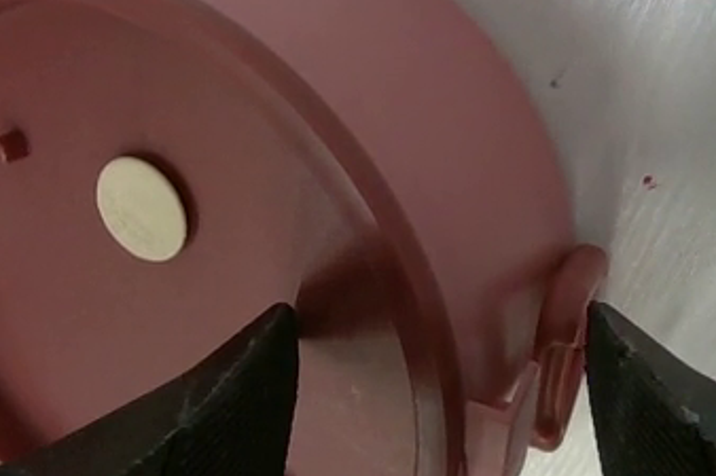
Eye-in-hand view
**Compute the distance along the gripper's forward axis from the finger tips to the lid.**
roughly 0.9in

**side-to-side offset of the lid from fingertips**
2.2in to the left

